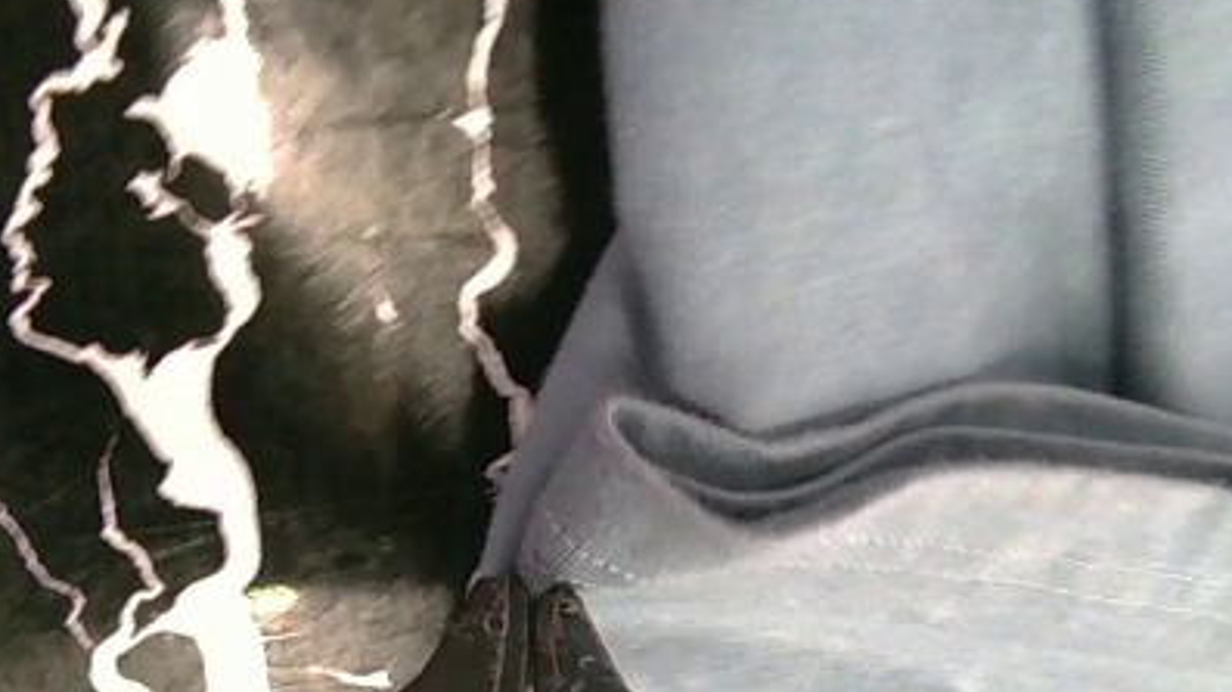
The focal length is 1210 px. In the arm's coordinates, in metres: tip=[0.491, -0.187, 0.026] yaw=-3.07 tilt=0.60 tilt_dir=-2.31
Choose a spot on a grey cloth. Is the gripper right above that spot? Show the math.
Grey cloth: pixel (1031, 448)
Where the gripper would land: (497, 574)
Offset right in the picture ~ 0.065 m
Offset up in the picture ~ 0.015 m
Picture right, in the arm's axes = (cos(yaw), sin(yaw)) = (cos(-3.07), sin(-3.07)) = (-0.997, -0.072)
Picture up, in the arm's axes = (-sin(yaw), cos(yaw)) = (0.072, -0.997)
Move = offset right * picture right + offset up * picture up = 0.065 * (-0.997, -0.072) + 0.015 * (0.072, -0.997) = (-0.064, -0.020) m
Goal = tip + move = (0.491, -0.187) + (-0.064, -0.020) = (0.427, -0.207) m
Length of the move = sqrt((-0.064)**2 + (-0.020)**2) = 0.067 m
Lined up (within 0.02 m)? 0.067 >= 0.02, so no
